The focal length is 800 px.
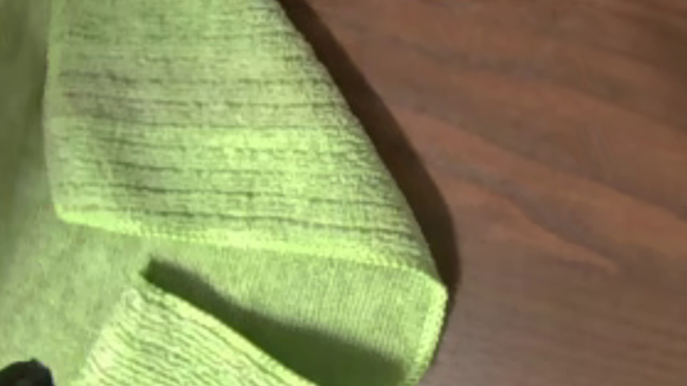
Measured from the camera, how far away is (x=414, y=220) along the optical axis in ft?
0.85

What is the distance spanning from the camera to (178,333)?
0.27 m

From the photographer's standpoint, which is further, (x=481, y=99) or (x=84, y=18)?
(x=84, y=18)

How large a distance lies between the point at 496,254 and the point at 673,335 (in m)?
0.06

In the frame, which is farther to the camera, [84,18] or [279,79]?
[84,18]

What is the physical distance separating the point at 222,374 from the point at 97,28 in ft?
0.41

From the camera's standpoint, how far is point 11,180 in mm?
293

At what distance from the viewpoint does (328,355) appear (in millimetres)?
263

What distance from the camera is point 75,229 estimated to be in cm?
28.7

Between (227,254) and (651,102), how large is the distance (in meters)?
0.15

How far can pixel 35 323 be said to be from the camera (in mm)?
292

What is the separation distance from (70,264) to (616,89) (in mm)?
194

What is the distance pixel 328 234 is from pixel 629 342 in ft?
0.32

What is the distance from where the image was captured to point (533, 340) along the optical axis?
0.825 ft

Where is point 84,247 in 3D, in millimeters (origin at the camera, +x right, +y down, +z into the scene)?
(-89, 18, 286)

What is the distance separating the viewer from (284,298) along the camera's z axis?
0.27 m

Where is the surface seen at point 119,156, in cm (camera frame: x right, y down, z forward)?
(-7.5, -1.3, 27.5)

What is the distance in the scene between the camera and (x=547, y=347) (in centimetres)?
25.0

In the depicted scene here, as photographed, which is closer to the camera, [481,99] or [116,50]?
[481,99]

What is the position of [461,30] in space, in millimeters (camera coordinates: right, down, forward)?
(39, -53, 255)

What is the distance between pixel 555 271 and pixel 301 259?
0.267 feet
